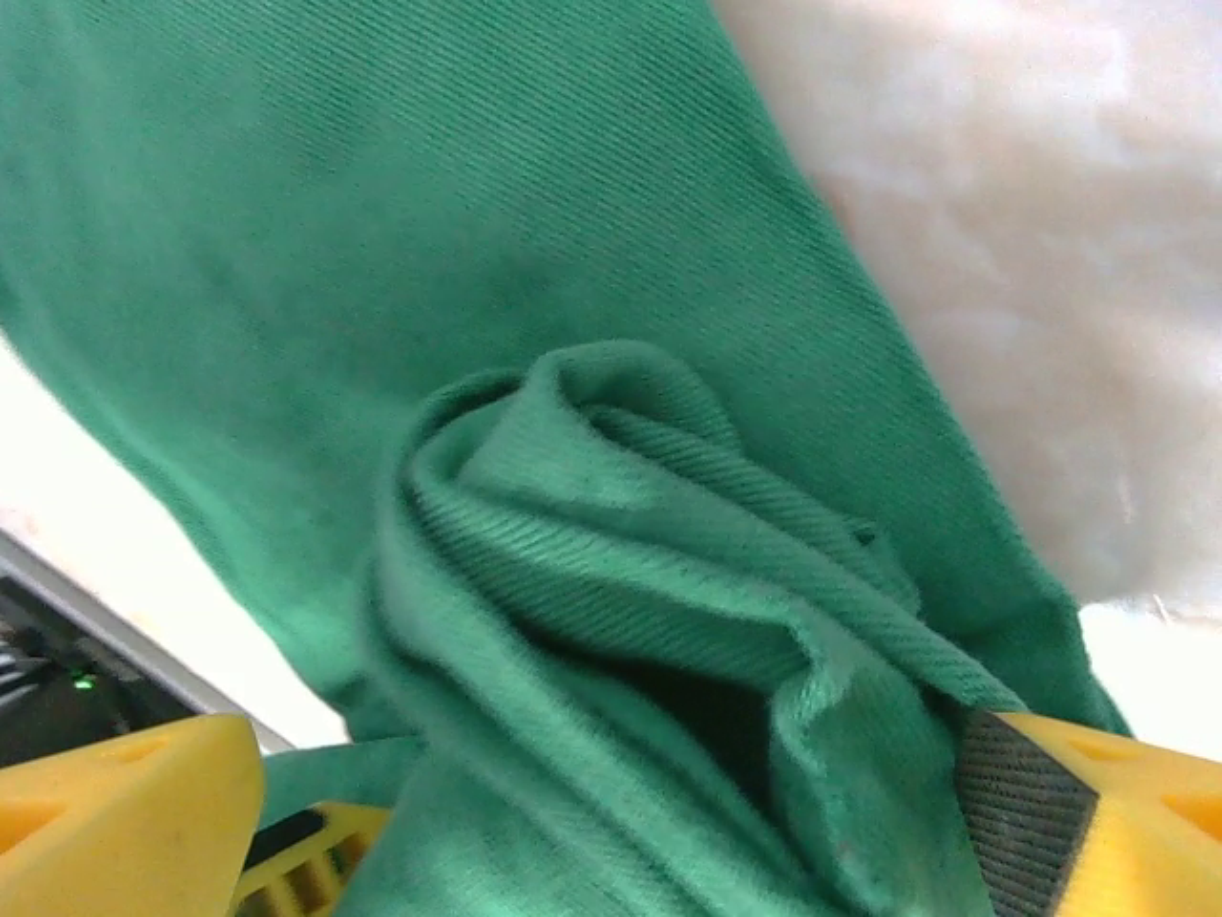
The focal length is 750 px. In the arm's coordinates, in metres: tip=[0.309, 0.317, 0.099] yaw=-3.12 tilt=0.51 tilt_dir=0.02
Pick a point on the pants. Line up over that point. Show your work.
Pants: pixel (631, 554)
Spot straight below the gripper: (678, 664)
Gap right in the picture ≈ -0.008 m
Gap up in the picture ≈ 0.017 m
Picture right, in the arm's axes = (cos(yaw), sin(yaw)) = (cos(-3.12), sin(-3.12)) = (-1.000, -0.022)
Picture up, in the arm's axes = (-sin(yaw), cos(yaw)) = (0.022, -1.000)
Move = gap right × picture right + gap up × picture up = -0.008 × (-1.000, -0.022) + 0.017 × (0.022, -1.000) = (0.008, -0.017) m
Goal = tip + move = (0.309, 0.317) + (0.008, -0.017) = (0.317, 0.300) m
Length of the move = √(0.008² + (-0.017)²) = 0.019 m
Lined up already (within 0.02 m)? 0.019 < 0.02, so yes
